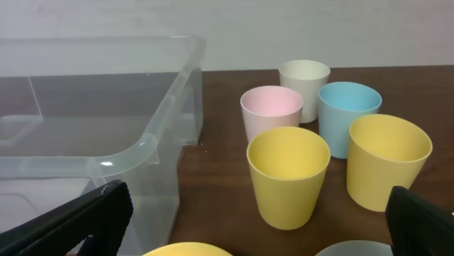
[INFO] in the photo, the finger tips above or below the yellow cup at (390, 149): below
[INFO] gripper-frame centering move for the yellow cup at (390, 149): right: 0.150 m and down: 0.094 m
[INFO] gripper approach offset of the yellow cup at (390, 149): 0.180 m
